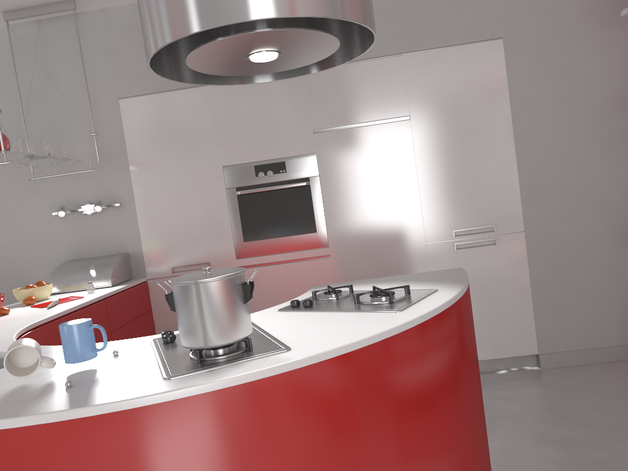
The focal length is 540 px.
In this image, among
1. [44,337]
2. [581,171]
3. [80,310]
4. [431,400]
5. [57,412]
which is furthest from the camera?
[581,171]

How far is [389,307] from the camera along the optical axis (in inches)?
63.1

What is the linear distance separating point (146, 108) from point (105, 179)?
535 millimetres

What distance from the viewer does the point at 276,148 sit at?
3.40 m

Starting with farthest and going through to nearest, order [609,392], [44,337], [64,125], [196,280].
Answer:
[64,125] > [609,392] > [44,337] > [196,280]

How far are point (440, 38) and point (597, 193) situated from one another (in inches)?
52.3

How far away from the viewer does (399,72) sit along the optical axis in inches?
130

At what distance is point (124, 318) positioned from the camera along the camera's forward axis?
10.3 feet

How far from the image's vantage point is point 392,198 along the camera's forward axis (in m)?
3.37

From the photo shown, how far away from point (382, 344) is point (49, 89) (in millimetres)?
3075

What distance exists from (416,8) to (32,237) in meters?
2.84

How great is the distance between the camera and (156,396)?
1.12m

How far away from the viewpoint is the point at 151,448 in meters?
1.12

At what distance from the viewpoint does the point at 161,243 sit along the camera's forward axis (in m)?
3.50

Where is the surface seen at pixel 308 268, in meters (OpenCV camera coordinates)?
(-0.04, 0.21, 3.44)

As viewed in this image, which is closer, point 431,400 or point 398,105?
point 431,400

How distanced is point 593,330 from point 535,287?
440 millimetres

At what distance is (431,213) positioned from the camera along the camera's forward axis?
3361 millimetres

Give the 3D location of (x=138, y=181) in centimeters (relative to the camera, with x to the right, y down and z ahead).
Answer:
(-113, -34, 348)

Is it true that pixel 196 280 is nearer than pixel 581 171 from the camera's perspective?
Yes

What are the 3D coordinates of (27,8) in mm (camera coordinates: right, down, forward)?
(-1710, -1358, 3251)

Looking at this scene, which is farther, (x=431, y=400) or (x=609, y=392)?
(x=609, y=392)

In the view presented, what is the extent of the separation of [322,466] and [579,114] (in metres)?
2.83
